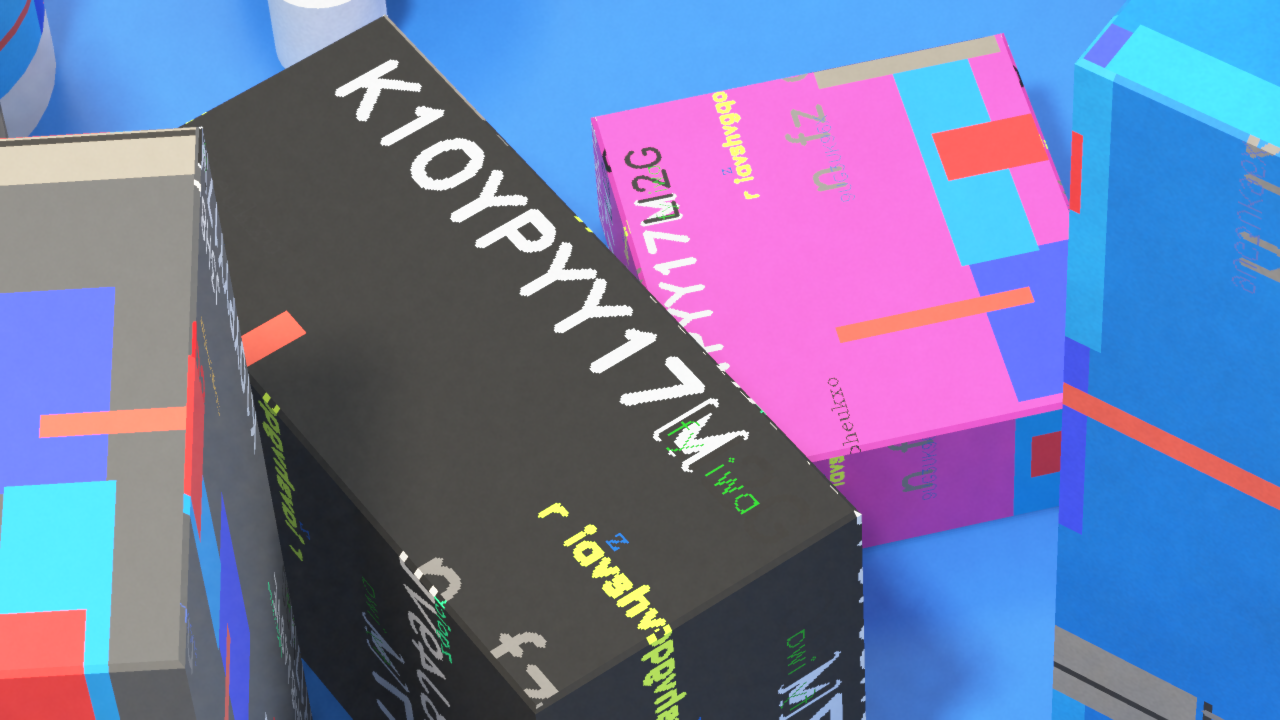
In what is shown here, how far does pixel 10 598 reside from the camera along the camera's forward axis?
0.60m

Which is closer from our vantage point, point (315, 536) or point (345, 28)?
point (315, 536)

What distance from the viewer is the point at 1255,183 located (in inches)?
23.66

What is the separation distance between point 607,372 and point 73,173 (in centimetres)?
11.5

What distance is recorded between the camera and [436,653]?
718mm

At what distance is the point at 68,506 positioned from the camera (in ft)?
1.99

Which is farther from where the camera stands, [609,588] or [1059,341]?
[1059,341]

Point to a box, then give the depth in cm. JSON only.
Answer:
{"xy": [505, 431], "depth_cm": 72.1}

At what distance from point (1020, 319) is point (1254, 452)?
152 mm

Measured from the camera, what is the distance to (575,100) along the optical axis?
2.847ft

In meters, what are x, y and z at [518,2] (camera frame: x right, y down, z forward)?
(-0.023, -0.068, 0.884)

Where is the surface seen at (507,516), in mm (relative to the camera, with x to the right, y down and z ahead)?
(-20, 24, 711)

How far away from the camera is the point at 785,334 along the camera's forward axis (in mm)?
792

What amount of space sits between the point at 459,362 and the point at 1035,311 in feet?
0.38

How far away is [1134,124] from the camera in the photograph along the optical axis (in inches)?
23.91

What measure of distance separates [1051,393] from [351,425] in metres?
0.13

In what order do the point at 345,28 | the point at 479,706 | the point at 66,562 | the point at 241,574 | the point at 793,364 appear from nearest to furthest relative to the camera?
the point at 66,562
the point at 241,574
the point at 479,706
the point at 793,364
the point at 345,28

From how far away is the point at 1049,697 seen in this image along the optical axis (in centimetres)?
77.8
